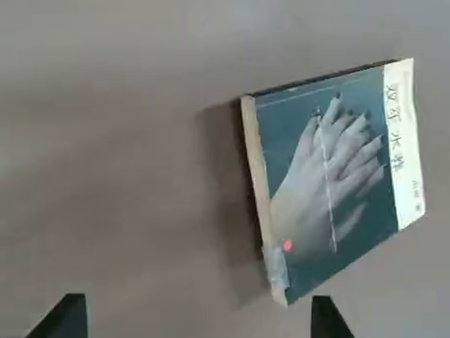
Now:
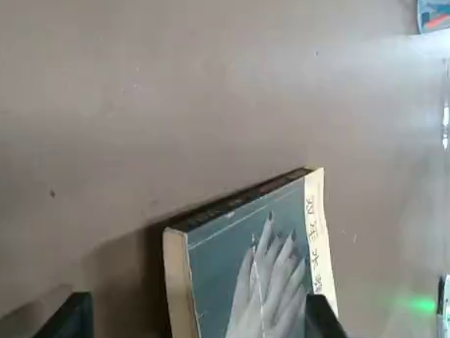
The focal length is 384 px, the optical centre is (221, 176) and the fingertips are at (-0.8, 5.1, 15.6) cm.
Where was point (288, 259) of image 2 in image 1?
[359, 133]
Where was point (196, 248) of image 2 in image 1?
[261, 108]
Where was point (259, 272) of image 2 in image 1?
[324, 136]
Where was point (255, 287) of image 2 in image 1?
[318, 146]
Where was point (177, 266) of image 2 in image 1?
[249, 119]
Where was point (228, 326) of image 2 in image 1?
[290, 167]
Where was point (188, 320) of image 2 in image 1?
[257, 154]
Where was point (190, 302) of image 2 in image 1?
[258, 142]
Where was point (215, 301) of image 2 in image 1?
[279, 146]
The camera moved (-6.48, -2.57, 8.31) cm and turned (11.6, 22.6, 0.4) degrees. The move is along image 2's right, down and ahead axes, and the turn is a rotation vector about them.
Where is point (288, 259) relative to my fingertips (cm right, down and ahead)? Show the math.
In image 1: (359, 133)
Lens distortion: small
With the camera's turn undone = (359, 133) rotated by (-11.6, -22.6, -0.4) degrees = (201, 212)
Disparity in x = 201 - 288 = -87 px
Pixels from centre = 201 - 221 = -20 px
Depth = (focal length * move right - pixels from centre * move ahead) / disparity = (384 * (-6.48) - (-20) * 8.31) / (-87) = (-2488.32 - (-166.2)) / (-87) = -2322.12 / (-87) = 26.7 cm
Right of the camera = (x - centre x) * depth / focal length = (288 - 221) * 26.7 / 384 = 4.7 cm
Down from the camera = (y - centre y) * depth / focal length = (259 - 176) * 26.7 / 384 = 5.8 cm
Offset = (right, down, depth) - fingertips = (4.7, 5.8, 26.7) - (-0.8, 5.1, 15.6) = (5.5, 0.7, 11.1) cm
Between the fingers? no
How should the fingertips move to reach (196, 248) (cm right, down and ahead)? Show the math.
In image 1: (261, 108)
Lens distortion: small
With the camera's turn undone = (261, 108) rotated by (-11.6, -22.6, -0.4) degrees = (106, 187)
Disparity in x = 106 - 196 = -90 px
Pixels from centre = 106 - 221 = -115 px
Depth = (focal length * move right - pixels from centre * move ahead) / disparity = (384 * (-6.48) - (-115) * 8.31) / (-90) = (-2488.32 - (-955.65)) / (-90) = -1532.67 / (-90) = 17.0 cm
Right of the camera = (x - centre x) * depth / focal length = (196 - 221) * 17.0 / 384 = -1.1 cm
Down from the camera = (y - centre y) * depth / focal length = (248 - 176) * 17.0 / 384 = 3.2 cm
Offset = (right, down, depth) - fingertips = (-1.1, 3.2, 17.0) - (-0.8, 5.1, 15.6) = (-0.3, -1.9, 1.4) cm
Between the fingers? no
